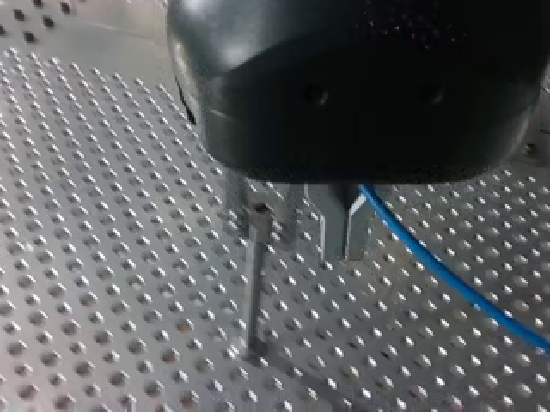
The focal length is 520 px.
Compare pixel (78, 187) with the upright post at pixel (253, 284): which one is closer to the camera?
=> The upright post at pixel (253, 284).
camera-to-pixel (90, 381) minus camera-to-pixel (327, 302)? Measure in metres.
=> -0.044 m.
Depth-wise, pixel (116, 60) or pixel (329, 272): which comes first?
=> Pixel (329, 272).
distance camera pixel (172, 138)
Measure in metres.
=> 0.418 m.
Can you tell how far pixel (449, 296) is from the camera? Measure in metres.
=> 0.335 m.
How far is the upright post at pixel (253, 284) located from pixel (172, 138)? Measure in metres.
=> 0.203 m.
